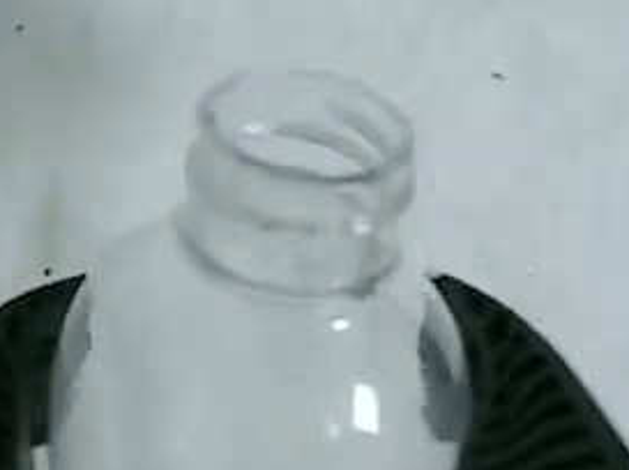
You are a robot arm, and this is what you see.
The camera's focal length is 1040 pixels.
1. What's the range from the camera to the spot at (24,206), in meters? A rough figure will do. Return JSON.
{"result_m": 0.15}
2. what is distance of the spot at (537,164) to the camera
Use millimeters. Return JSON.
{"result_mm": 191}
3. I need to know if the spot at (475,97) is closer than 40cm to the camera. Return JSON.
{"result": true}
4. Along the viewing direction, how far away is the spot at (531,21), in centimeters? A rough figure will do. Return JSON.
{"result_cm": 19}
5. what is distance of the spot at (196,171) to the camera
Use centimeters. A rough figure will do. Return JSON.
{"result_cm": 16}
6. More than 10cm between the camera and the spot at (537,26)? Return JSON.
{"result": true}
